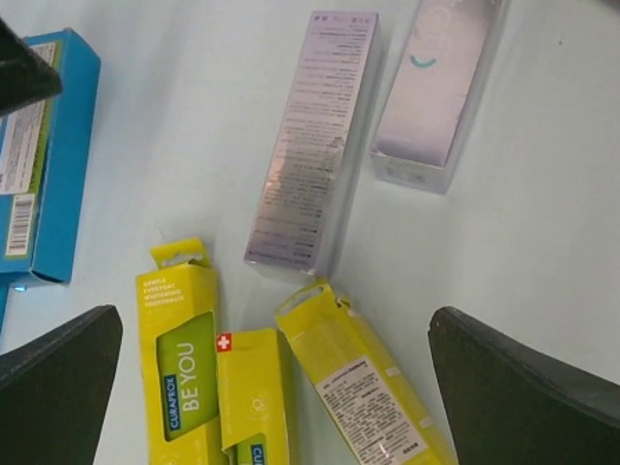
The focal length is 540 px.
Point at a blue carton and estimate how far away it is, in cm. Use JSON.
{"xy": [36, 188], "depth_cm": 36.6}
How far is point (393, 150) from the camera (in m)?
0.301
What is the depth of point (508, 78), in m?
0.329
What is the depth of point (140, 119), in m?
0.405
